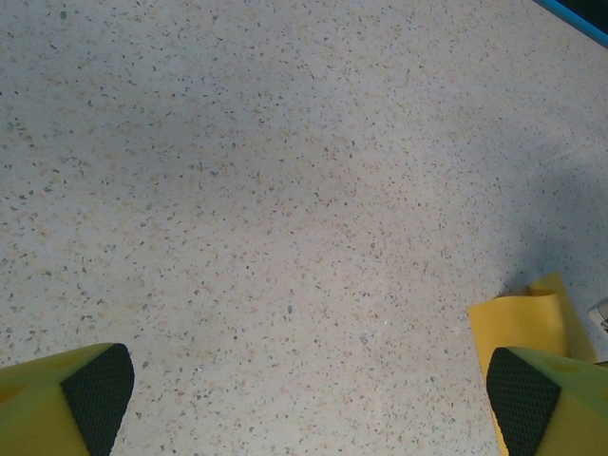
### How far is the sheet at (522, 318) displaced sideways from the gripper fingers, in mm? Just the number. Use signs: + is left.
-186

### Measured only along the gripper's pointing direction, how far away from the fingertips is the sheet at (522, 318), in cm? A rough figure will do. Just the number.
18

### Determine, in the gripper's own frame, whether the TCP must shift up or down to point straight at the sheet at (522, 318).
down

